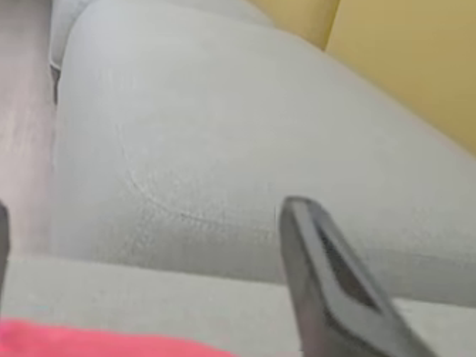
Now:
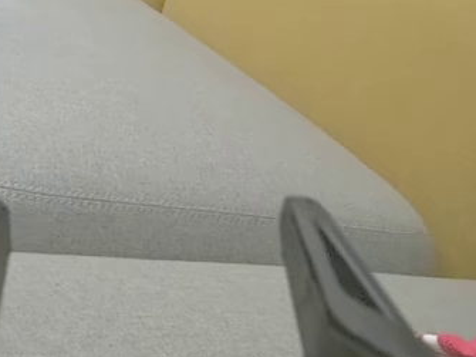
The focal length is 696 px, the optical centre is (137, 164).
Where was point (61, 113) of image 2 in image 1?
[245, 152]
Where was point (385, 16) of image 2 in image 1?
out of view
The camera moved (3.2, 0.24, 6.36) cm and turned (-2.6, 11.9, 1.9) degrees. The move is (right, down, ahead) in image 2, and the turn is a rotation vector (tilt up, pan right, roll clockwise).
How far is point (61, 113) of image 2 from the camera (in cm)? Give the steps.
Same point in image 1: (245, 152)
Lens distortion: small
Without the rotation = (245, 152) rotated by (2.6, -11.9, -1.9) degrees = (99, 119)
Shift in x = 99 - 61 = 38 px
Pixels from centre = 99 - 137 = -38 px
Depth = (focal length * move right - pixels from centre * move ahead) / shift = (696 * 3.2 - (-38) * 6.36) / 38 = (2227.2 - (-241.68)) / 38 = 2468.88 / 38 = 65.0 cm
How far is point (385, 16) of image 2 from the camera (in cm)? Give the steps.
Same point in image 1: out of view, so can't triangulate
Depth ≈ 93.1 cm
